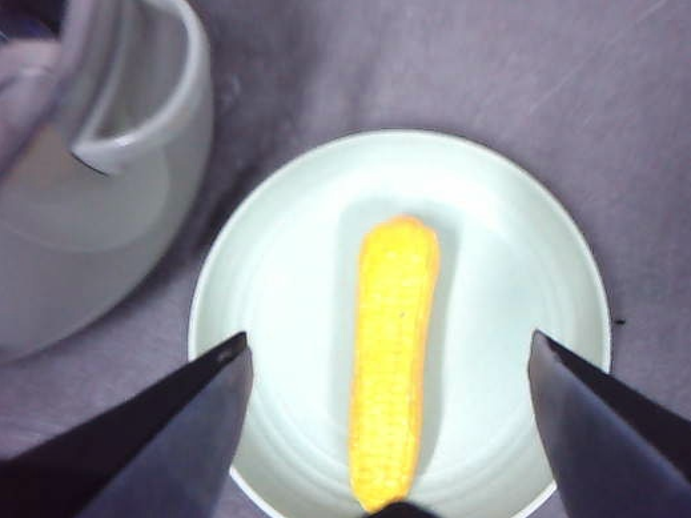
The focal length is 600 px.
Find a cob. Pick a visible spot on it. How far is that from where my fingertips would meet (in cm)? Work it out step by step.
Where the fingertips would meet: at (390, 347), depth ≈ 13.4 cm
Cob: at (392, 361), depth ≈ 27.0 cm
Ahead = object depth - fingertip depth = 27.0 - 13.4 = 13.6 cm
Right of the fingertips ≈ 0.0 cm
Down from the fingertips ≈ 3.3 cm
Distance = √(ahead² + right² + down²) = √(13.6² + 0.0² + 3.3²) = 14.0 cm
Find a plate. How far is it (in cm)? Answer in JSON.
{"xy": [274, 274], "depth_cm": 31.7}
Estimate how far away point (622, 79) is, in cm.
33.9
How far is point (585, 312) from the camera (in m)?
0.291
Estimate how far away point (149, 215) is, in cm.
27.4
